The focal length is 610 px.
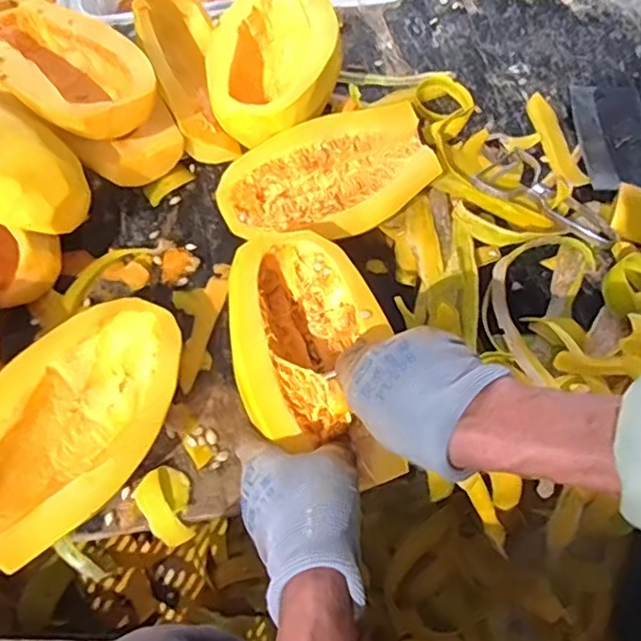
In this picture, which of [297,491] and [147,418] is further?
[147,418]

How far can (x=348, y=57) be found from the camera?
71.3 cm

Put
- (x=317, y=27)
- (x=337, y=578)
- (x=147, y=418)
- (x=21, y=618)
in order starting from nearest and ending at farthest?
1. (x=337, y=578)
2. (x=147, y=418)
3. (x=317, y=27)
4. (x=21, y=618)

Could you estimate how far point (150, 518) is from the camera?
0.492m

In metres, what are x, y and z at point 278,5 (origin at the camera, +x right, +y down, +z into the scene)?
(-0.048, -0.362, 0.681)

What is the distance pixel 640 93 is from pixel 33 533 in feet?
2.452

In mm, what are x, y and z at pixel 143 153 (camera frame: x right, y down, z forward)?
(-170, -160, 581)

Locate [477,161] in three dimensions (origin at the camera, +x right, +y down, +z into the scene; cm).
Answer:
(16.8, -17.0, 63.5)

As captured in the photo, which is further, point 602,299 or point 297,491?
point 602,299

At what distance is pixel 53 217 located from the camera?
518 millimetres

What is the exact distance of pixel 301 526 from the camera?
0.372 metres

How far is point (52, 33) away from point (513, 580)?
2.325 feet

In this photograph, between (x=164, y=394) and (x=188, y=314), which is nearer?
(x=164, y=394)

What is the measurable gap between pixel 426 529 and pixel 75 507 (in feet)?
1.152

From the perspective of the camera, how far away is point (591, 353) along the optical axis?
53.5 centimetres

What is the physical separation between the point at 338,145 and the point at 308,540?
373mm

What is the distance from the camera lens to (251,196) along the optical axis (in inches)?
22.06

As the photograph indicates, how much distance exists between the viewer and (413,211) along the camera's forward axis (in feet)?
2.000

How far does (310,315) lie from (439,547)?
0.279 meters

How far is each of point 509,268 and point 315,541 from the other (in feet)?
1.095

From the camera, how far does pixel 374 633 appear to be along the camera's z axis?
2.034 ft

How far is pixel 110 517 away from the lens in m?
0.494

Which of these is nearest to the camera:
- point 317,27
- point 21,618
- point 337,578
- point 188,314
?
point 337,578
